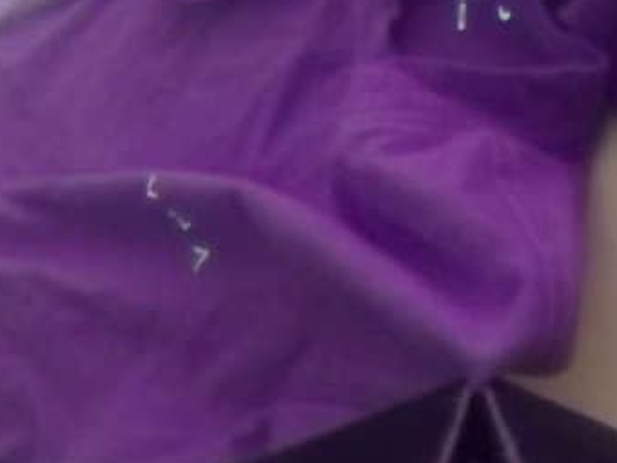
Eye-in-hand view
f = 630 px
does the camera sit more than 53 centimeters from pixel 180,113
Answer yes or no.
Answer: no
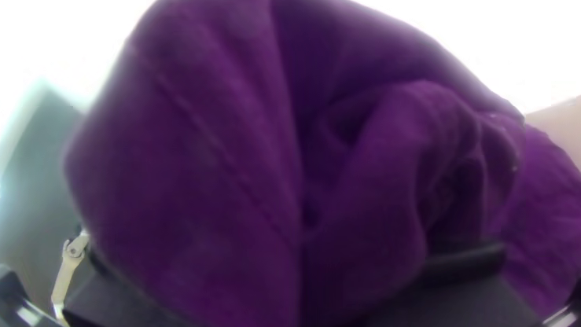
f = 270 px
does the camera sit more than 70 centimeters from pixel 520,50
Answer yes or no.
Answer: no
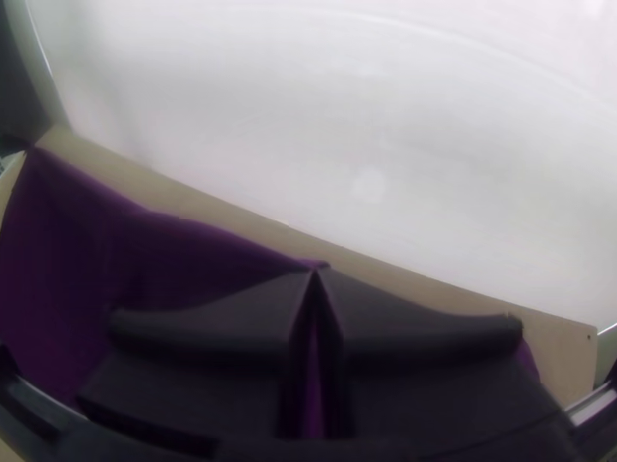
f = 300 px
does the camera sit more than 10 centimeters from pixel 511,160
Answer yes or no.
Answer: yes
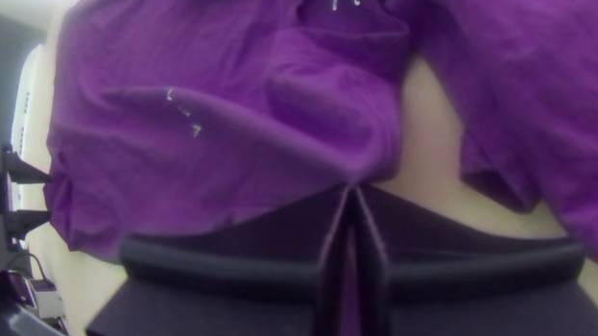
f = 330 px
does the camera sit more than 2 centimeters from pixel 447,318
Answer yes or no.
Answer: yes
